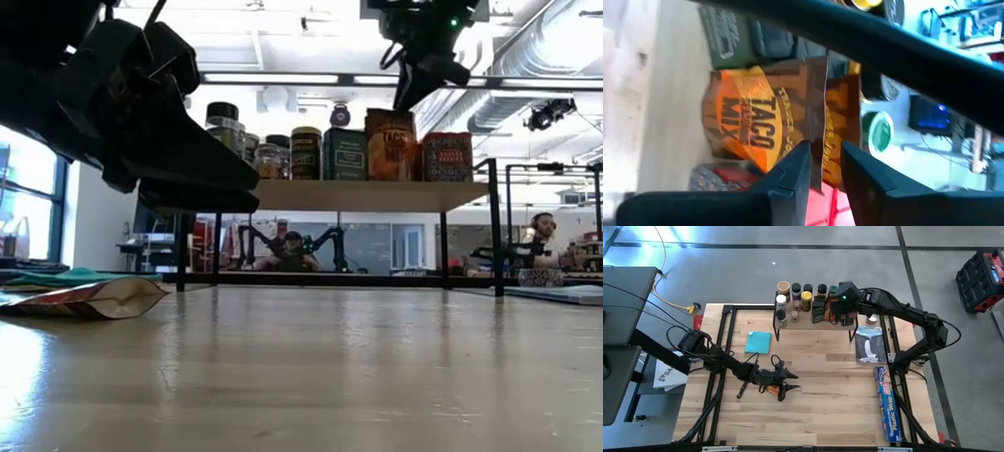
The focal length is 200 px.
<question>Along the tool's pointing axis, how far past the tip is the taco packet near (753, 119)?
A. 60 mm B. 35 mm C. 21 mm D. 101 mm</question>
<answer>C</answer>
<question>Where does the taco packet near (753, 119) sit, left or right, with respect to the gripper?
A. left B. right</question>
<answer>A</answer>
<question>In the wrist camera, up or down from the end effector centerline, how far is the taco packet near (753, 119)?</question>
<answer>Up 8 mm.</answer>
